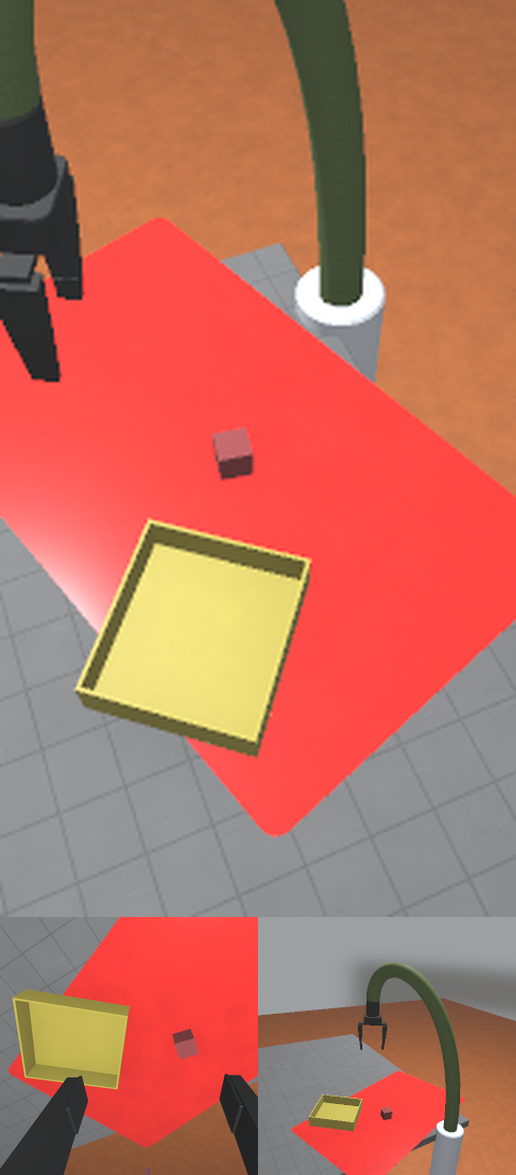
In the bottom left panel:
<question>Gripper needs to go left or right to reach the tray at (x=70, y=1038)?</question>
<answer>left</answer>
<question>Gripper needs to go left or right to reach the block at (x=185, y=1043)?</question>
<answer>right</answer>
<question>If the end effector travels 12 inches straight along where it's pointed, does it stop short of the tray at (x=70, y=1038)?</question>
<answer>no</answer>
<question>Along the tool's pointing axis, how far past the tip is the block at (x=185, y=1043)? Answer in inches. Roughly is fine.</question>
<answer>about 7 inches</answer>
